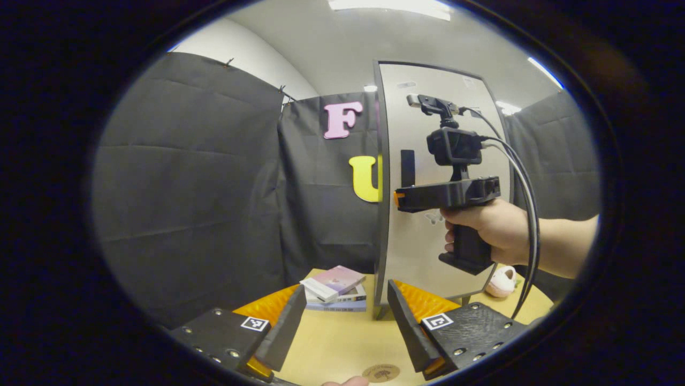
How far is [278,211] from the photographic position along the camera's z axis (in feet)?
3.515

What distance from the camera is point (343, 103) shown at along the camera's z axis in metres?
1.122

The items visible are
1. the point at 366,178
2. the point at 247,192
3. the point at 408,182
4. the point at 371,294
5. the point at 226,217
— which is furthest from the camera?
the point at 366,178

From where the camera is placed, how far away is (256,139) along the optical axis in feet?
3.130

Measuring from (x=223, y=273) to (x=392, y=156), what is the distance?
39.76 inches

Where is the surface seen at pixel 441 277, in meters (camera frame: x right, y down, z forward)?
(0.296, 0.279, 0.392)

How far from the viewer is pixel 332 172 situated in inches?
42.79

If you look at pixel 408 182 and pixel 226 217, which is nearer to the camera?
pixel 408 182

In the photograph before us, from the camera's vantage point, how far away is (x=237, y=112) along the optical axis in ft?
2.579

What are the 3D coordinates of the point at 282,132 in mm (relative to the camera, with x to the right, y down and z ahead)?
(-435, -528, 1130)

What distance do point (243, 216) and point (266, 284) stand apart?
531mm

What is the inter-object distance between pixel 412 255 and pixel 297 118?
1271 mm

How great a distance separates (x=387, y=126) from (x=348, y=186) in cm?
69.1

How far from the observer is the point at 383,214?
407 mm

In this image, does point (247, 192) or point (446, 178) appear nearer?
point (446, 178)

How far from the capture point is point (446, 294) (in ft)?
1.289

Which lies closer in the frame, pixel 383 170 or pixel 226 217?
pixel 383 170

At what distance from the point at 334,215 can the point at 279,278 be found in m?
0.627

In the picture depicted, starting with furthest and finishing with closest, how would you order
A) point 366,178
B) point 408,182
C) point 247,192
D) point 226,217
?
point 366,178 > point 247,192 > point 226,217 > point 408,182

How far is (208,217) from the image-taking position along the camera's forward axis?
2.169ft

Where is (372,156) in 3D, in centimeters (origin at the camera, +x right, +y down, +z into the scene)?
(19.6, -28.7, 107.2)

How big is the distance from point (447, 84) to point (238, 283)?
139.6cm

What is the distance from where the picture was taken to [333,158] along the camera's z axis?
1107mm
